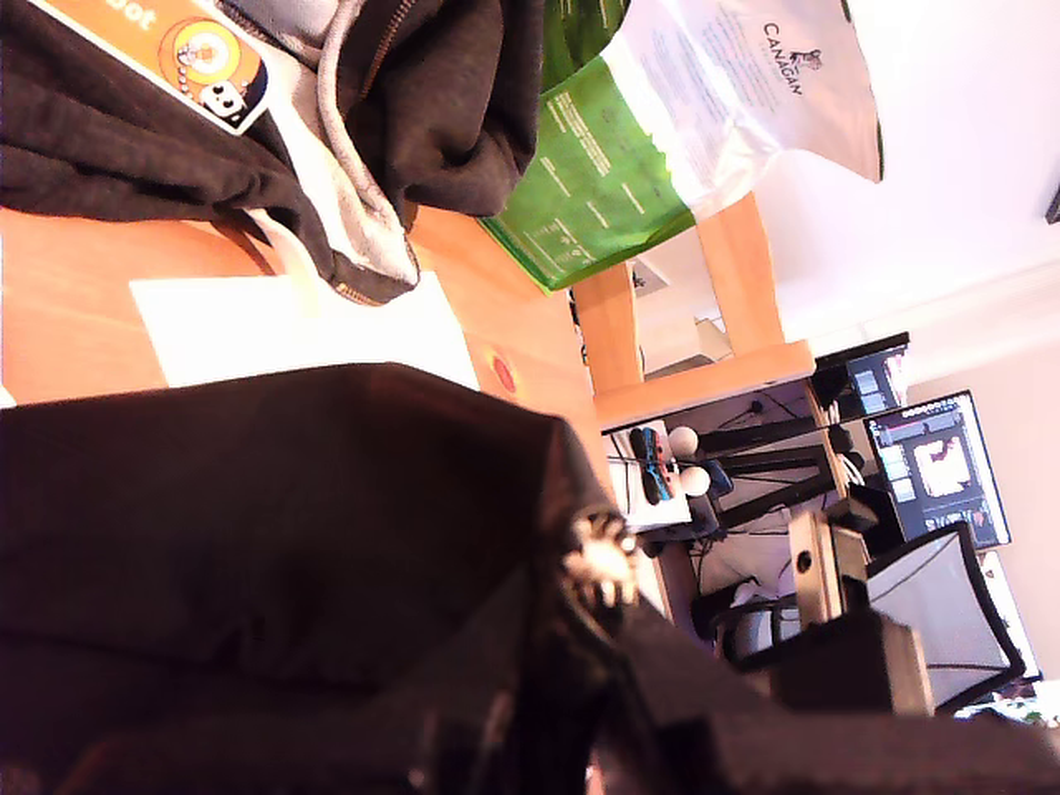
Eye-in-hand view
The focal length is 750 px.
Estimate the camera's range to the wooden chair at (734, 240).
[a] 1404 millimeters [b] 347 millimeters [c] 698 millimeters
c
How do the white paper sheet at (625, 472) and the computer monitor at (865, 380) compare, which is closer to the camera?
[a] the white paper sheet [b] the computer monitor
a
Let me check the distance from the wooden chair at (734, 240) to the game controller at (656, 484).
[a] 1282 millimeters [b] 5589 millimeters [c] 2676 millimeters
a
